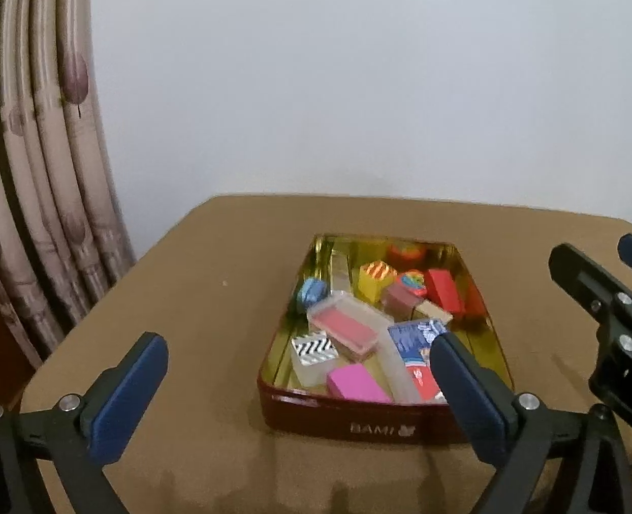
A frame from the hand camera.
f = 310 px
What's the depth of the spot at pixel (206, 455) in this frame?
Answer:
It's about 0.19 m away.
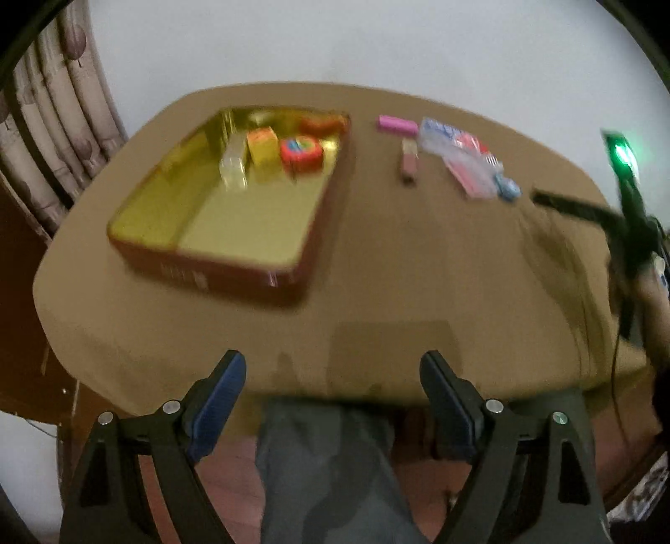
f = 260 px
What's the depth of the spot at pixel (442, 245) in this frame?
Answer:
It's about 0.23 m away.
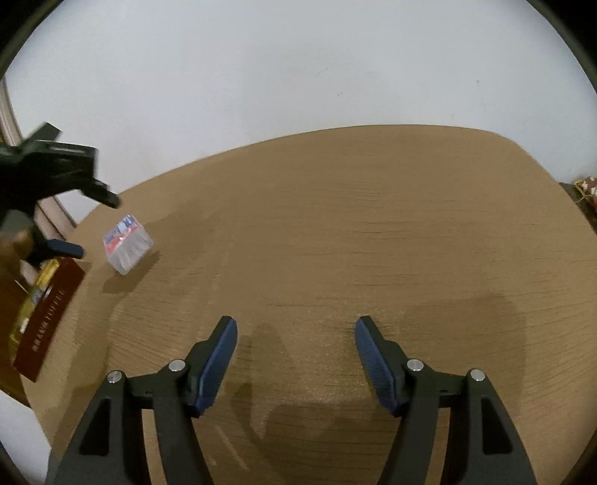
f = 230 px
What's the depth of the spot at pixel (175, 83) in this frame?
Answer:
It's about 0.28 m away.
